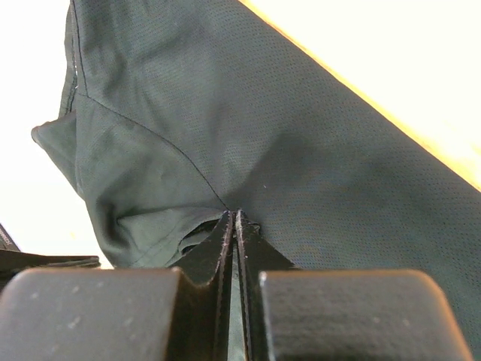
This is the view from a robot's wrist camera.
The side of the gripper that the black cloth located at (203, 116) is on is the left.
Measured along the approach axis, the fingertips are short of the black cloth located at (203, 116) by 0.058 meters.
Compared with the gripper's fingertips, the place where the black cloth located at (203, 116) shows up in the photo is higher.
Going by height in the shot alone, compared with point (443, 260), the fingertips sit higher.
